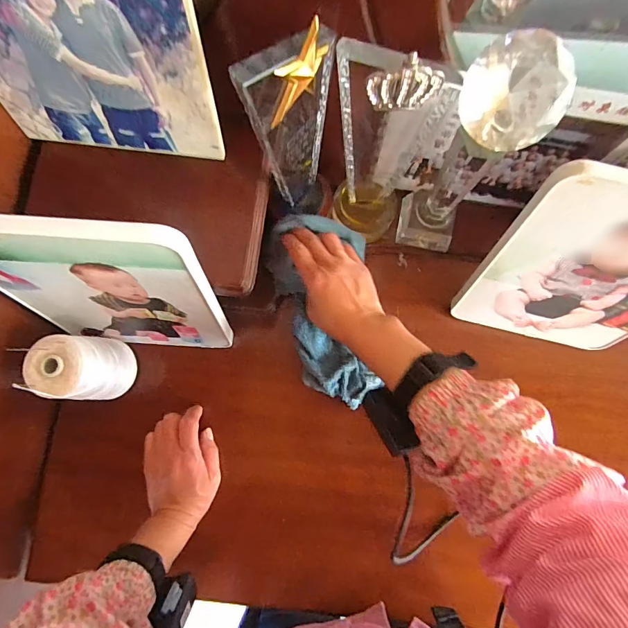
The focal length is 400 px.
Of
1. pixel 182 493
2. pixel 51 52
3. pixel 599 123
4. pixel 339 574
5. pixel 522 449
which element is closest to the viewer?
pixel 522 449

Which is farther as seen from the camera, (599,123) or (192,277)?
(599,123)

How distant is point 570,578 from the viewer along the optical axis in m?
0.230

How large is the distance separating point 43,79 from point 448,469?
474 millimetres

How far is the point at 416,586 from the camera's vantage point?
489 mm

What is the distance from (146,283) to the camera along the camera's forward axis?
35.2 centimetres

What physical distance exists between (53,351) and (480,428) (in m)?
0.404

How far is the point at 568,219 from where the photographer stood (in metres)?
0.339

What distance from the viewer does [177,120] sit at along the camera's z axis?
364 mm

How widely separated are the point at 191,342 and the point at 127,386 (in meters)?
0.095

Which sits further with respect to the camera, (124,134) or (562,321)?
(562,321)

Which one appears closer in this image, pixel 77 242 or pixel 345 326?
pixel 77 242

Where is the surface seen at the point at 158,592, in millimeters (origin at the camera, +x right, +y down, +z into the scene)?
(-147, 264, 377)

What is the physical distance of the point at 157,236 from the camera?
0.288 meters

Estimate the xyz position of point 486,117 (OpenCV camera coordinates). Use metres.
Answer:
(0.134, -0.153, 0.310)

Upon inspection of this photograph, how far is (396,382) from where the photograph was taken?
37.3cm

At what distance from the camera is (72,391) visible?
15.52 inches

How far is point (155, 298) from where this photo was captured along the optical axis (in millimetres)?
378

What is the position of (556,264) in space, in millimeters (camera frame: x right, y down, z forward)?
(243, -50, 398)

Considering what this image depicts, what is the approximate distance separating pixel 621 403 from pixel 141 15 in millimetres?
644

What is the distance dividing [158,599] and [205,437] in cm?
16.0

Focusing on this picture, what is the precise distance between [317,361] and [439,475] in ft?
0.665

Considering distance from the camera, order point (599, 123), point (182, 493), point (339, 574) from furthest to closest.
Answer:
point (339, 574), point (182, 493), point (599, 123)
